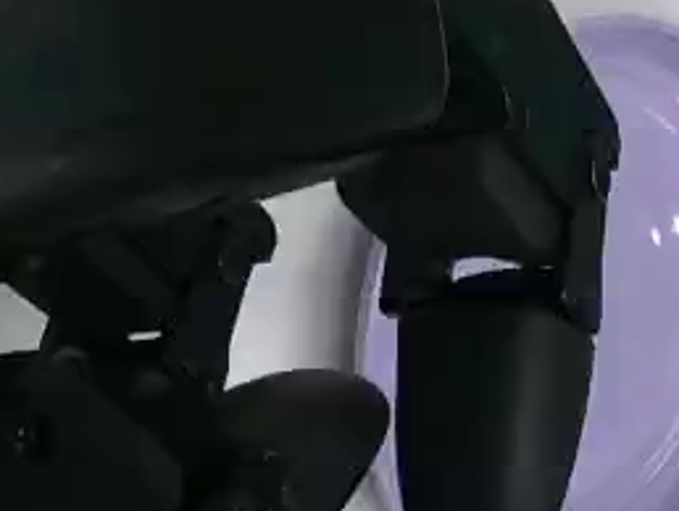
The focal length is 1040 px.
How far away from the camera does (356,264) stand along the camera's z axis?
0.305 metres

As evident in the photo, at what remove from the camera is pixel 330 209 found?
0.976 feet

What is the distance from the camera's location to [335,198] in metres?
0.298

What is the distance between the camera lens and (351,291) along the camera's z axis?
0.304 metres

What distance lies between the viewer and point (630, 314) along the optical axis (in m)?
0.359
